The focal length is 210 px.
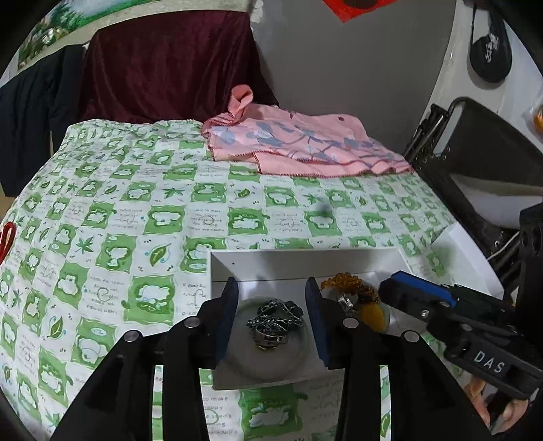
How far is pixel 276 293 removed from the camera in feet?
0.574

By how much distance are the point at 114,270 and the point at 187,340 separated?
143 millimetres

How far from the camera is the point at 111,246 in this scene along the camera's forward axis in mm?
164

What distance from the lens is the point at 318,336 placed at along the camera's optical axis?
83mm

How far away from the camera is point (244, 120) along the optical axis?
1.375 feet

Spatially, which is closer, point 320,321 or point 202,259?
point 320,321

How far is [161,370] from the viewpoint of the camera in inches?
4.29

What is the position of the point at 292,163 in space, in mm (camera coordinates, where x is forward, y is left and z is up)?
(307, -31, 104)

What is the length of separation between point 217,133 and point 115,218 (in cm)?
23.9

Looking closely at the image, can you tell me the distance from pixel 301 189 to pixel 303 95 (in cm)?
48.1

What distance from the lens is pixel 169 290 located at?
0.154 m

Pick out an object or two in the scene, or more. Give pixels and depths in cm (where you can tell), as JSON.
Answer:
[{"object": "amber bead string", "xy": [350, 283]}, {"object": "dark red drape", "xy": [166, 64]}, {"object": "ring", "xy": [275, 322]}, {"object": "white open box", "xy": [272, 263], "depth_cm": 16.3}, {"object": "pink floral cloth", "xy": [299, 146]}]

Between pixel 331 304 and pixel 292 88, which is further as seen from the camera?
pixel 292 88

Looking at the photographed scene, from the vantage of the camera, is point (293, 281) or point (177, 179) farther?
point (177, 179)

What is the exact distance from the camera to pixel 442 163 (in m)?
0.533

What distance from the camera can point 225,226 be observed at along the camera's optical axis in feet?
0.720

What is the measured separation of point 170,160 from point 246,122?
7.76 inches

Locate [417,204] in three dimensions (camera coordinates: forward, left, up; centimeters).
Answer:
(36.5, -30.9, 5.7)
